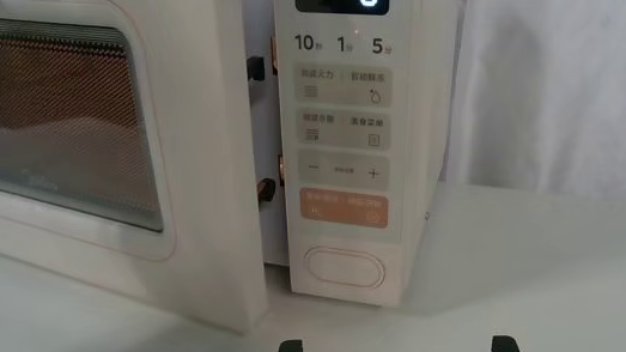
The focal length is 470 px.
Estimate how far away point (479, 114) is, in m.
0.609
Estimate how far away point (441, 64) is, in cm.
36.8
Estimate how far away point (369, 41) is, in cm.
25.8
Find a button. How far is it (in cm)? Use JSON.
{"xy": [345, 267], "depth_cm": 32.5}
